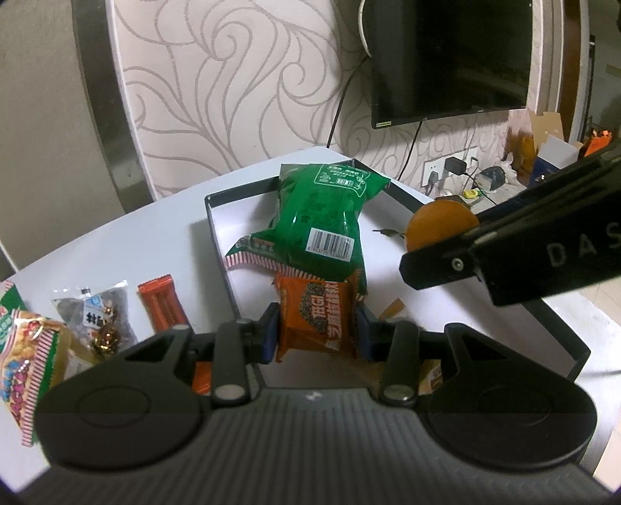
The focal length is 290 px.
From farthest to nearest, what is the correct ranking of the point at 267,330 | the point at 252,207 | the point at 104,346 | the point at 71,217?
the point at 71,217, the point at 252,207, the point at 104,346, the point at 267,330

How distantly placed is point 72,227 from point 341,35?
24.64 inches

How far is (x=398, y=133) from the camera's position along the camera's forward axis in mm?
706

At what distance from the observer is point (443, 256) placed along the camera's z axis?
10.6 centimetres

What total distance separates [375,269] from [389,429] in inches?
7.40

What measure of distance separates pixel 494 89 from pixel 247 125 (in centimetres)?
79.0

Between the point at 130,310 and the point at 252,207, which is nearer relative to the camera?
the point at 130,310

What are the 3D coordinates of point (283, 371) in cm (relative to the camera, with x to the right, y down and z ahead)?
(-1.9, 8.1, 16.5)

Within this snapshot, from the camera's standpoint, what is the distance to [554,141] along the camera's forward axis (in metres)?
0.84

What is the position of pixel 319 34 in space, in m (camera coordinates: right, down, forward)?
(0.010, -0.405, 0.465)

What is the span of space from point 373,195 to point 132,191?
14.74 inches

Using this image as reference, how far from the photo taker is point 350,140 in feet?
2.11

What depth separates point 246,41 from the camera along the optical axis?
412mm

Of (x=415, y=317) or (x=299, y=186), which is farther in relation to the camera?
(x=299, y=186)

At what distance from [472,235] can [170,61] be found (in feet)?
1.62

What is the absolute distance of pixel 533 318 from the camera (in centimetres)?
14.3

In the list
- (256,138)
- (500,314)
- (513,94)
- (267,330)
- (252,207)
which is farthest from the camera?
(513,94)

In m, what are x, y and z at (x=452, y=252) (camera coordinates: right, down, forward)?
(0.053, 0.005, 0.102)

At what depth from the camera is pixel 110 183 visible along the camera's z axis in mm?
369

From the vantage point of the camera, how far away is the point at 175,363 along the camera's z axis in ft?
0.23

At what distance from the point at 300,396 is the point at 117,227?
36.8 cm

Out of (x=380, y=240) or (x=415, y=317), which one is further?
(x=380, y=240)

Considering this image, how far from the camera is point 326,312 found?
0.456 ft
